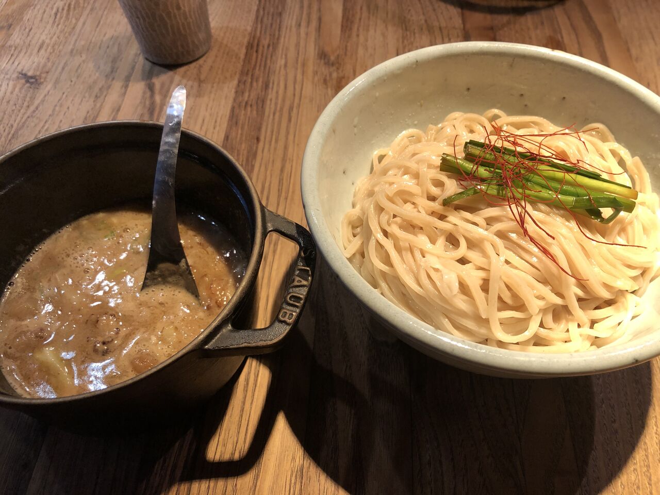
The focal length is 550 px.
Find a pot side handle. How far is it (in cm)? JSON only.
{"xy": [289, 305], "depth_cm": 24.8}
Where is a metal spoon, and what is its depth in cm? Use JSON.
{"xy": [165, 209], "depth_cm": 30.0}
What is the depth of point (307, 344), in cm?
32.6
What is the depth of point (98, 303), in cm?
30.2
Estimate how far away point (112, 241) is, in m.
0.328
